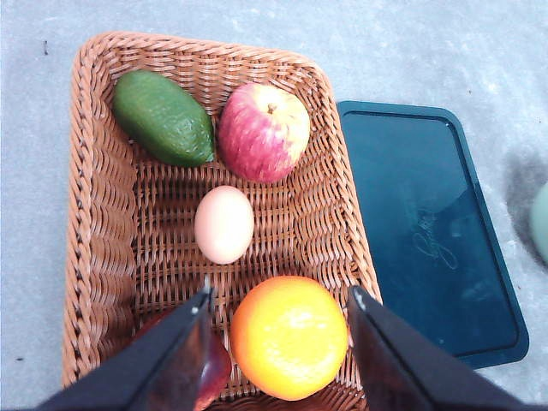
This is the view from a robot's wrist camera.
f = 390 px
- depth of the orange: 0.239 metres
- estimated width of the orange: 0.075 metres
